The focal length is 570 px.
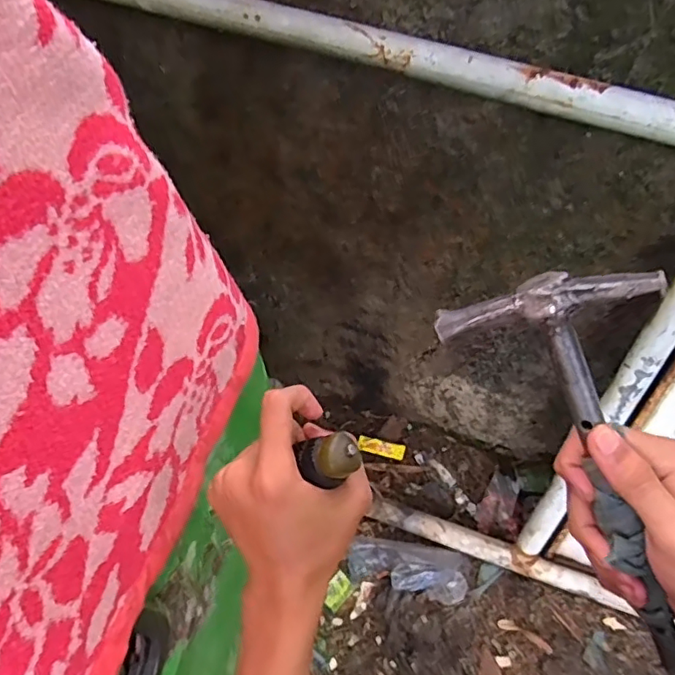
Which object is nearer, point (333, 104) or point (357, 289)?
point (333, 104)

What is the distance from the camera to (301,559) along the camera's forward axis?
33.6 cm

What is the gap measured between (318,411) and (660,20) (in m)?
0.737

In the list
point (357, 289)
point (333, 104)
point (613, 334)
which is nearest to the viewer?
point (333, 104)

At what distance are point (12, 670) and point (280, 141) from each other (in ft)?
3.200

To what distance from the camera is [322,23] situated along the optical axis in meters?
0.844

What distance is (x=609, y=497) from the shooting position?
294 millimetres

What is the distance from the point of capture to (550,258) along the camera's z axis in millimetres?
1043

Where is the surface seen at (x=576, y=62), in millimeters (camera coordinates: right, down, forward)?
(340, -391, 813)

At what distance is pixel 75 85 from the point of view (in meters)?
0.257

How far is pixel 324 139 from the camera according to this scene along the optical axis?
1044 mm

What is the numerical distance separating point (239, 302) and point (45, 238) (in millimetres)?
205

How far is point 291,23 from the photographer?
0.850 m

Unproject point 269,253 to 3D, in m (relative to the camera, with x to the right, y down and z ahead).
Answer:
(-0.157, -0.192, 1.316)

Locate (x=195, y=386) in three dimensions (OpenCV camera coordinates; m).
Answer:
(-0.095, 0.033, 0.383)

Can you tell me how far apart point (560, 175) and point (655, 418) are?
1.592ft

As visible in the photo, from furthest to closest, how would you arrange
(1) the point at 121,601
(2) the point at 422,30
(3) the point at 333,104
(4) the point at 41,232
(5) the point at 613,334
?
(5) the point at 613,334 → (3) the point at 333,104 → (2) the point at 422,30 → (1) the point at 121,601 → (4) the point at 41,232

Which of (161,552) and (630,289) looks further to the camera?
(161,552)

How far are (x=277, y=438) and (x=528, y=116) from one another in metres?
0.759

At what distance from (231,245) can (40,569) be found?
3.863 ft

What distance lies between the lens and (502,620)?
132.1 centimetres

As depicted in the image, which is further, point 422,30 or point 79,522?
point 422,30

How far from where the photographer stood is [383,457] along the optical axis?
1491 mm
